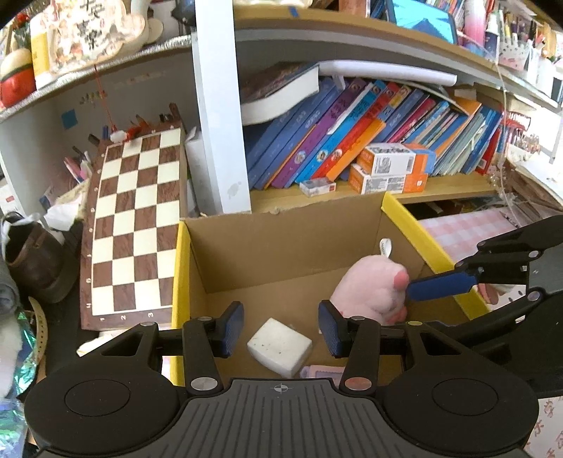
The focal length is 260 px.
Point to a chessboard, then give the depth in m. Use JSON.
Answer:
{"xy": [135, 229], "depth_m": 0.279}

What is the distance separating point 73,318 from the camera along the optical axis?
23.6cm

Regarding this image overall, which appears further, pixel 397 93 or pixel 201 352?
pixel 397 93

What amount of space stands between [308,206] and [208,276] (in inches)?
5.58

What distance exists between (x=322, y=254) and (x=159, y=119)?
0.455 meters

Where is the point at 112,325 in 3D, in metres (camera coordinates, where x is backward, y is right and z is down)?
(-0.239, -0.190, 0.091)

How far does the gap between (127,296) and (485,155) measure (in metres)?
0.794

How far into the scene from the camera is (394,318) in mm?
251

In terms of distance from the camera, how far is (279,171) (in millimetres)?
422

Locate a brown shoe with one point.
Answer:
[32, 257]

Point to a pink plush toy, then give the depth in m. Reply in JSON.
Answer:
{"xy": [373, 292], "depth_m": 0.242}

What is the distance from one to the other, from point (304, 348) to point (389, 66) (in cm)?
33.8

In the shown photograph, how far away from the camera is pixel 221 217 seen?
25.9 centimetres

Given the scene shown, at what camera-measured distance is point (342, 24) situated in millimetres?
237

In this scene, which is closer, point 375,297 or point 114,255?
point 375,297

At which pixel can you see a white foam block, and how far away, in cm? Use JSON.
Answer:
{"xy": [280, 347], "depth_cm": 23.8}

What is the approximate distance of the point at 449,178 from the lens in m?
0.497

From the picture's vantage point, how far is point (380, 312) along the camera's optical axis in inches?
9.33

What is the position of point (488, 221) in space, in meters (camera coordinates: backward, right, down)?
(-0.441, 0.448, -0.047)

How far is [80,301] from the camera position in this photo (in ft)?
0.790

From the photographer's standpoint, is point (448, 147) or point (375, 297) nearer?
point (375, 297)
